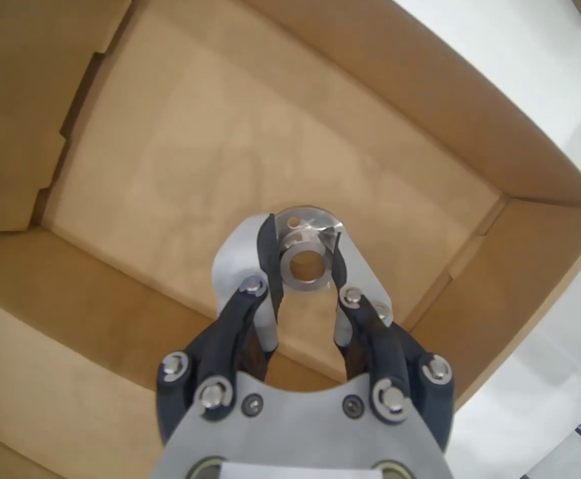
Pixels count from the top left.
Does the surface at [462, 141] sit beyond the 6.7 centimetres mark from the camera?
Yes
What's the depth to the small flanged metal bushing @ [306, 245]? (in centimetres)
13.9 centimetres
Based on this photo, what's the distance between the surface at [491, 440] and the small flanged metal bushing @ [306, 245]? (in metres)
0.320 metres
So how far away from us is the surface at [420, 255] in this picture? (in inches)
7.2 inches
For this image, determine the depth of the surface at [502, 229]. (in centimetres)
16.8 centimetres
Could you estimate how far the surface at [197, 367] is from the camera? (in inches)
3.0 inches
